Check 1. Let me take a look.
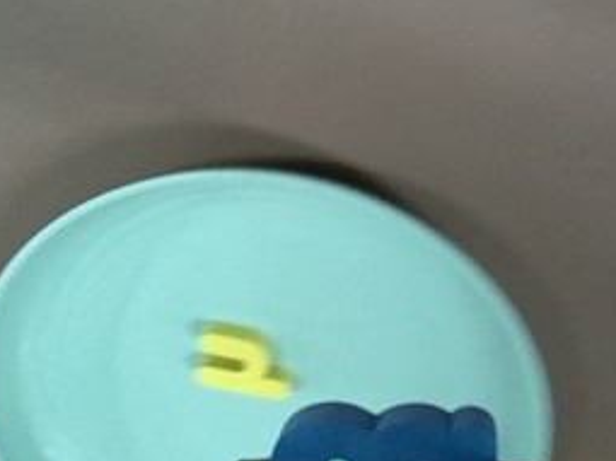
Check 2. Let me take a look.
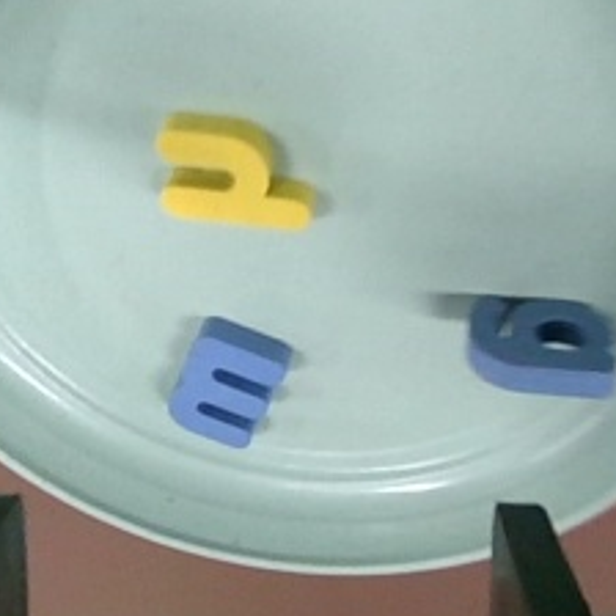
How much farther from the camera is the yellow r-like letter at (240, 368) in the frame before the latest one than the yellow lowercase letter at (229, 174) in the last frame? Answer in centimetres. 10 cm.
